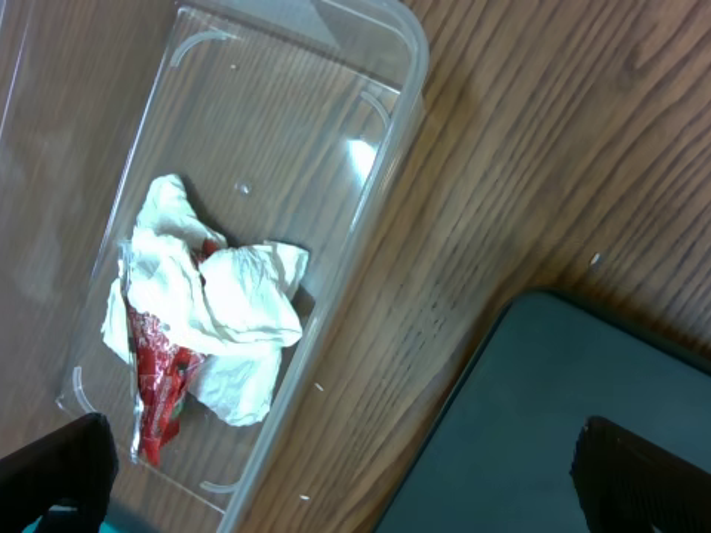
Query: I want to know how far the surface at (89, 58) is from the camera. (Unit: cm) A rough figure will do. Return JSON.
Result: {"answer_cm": 25}
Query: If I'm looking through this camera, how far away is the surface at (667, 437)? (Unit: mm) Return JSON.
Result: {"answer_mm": 246}
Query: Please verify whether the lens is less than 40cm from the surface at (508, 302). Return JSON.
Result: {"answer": true}
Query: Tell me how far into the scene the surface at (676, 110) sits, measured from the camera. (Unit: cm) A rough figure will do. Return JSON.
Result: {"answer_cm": 23}
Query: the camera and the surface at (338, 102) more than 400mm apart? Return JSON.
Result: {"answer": false}
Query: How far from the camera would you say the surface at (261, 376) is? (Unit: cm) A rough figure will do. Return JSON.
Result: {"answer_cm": 26}
